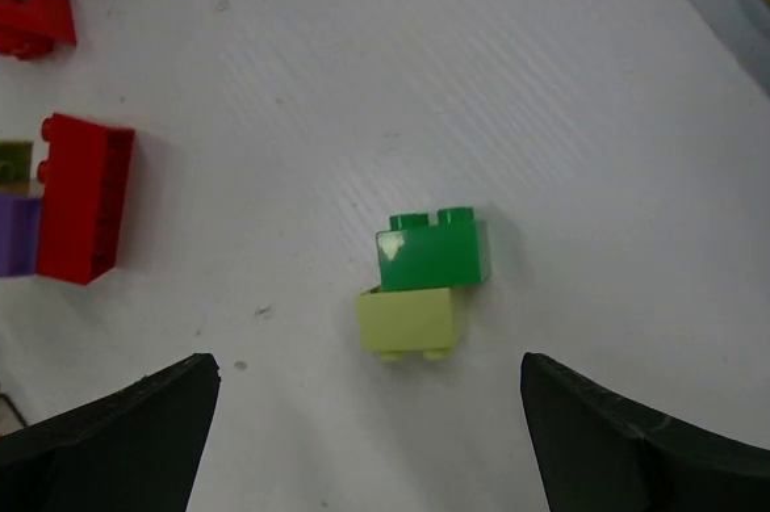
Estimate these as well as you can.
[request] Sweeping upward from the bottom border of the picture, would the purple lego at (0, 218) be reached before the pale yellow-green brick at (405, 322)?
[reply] no
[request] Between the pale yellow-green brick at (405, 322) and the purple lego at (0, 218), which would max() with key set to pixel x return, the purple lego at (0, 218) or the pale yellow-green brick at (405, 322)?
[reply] the pale yellow-green brick
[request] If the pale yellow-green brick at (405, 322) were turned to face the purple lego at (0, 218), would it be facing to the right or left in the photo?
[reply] left
